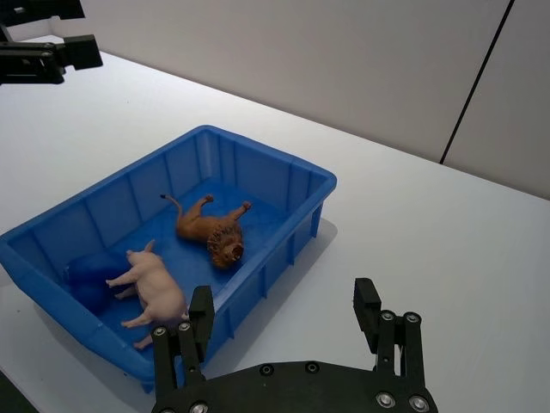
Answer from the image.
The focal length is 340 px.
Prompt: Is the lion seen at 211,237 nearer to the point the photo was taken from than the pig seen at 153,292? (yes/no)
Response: No

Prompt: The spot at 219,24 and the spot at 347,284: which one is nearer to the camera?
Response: The spot at 347,284

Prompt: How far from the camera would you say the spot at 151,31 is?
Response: 67 cm

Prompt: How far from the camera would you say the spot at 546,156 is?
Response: 42 cm

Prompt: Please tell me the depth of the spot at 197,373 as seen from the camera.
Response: 13 cm

